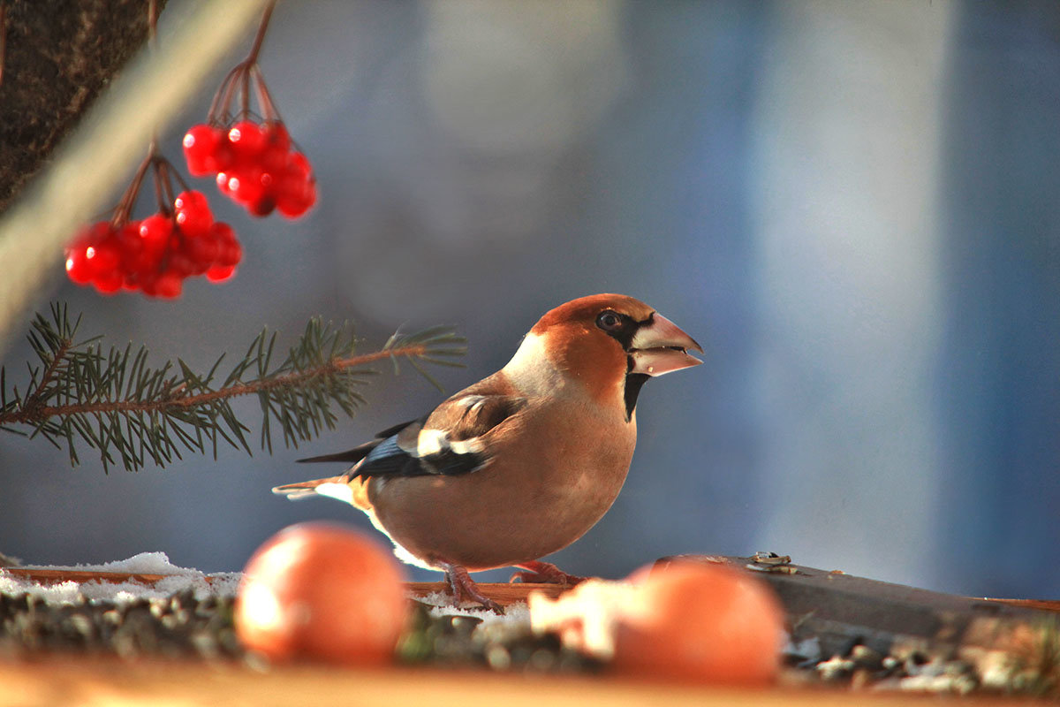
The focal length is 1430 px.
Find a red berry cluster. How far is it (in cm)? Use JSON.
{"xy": [155, 250], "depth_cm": 39.3}
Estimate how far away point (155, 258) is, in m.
0.393
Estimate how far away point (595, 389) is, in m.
0.462
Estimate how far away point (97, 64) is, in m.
0.381
